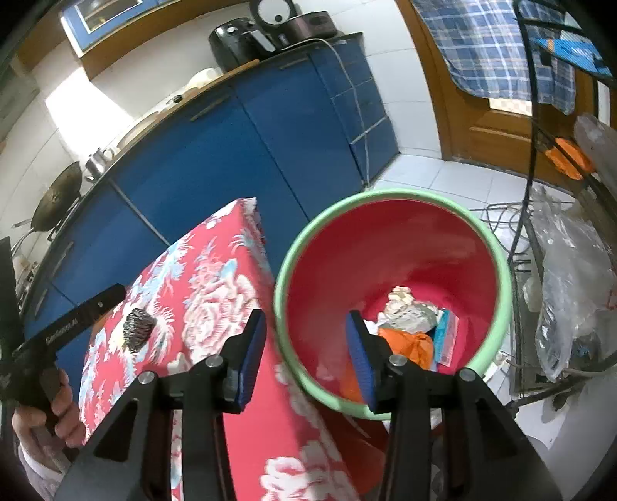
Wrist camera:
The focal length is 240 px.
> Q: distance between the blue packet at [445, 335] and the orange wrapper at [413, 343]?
Approximately 0.068 m.
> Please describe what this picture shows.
The picture shows a kitchen with blue cabinets, a table covered with a floral cloth, a round tub holding a few items, and a wire rack, with dark gripper parts in the foreground.
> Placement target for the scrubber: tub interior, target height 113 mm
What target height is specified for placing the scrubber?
The specified target height is 113 mm.
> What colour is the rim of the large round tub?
Light green.
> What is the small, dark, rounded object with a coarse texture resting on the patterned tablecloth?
It appears to be a metal scouring scrubber.
